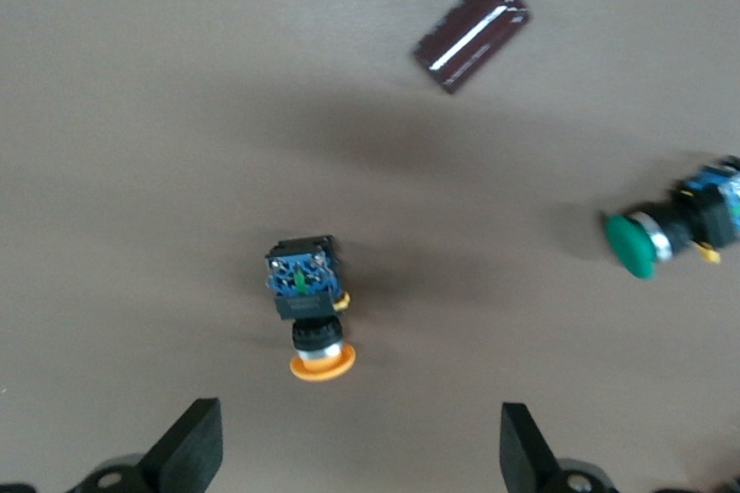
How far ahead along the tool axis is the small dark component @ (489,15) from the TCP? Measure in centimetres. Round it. 7 cm
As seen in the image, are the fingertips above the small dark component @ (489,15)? no
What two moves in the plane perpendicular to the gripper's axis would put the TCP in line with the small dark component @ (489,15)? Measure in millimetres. right 53 mm and up 153 mm
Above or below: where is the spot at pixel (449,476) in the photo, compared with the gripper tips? below
